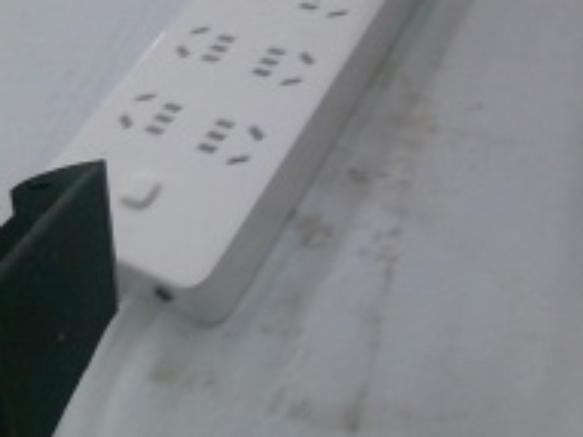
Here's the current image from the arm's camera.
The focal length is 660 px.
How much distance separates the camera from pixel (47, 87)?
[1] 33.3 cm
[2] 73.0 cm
1
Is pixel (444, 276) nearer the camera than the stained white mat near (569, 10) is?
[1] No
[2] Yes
2
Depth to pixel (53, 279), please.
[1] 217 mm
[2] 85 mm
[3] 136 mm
2
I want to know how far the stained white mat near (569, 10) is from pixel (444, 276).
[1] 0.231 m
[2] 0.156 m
2
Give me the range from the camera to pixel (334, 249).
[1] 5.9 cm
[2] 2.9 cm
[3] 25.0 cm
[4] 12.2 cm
3
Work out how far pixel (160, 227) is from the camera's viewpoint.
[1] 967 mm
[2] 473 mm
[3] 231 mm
3
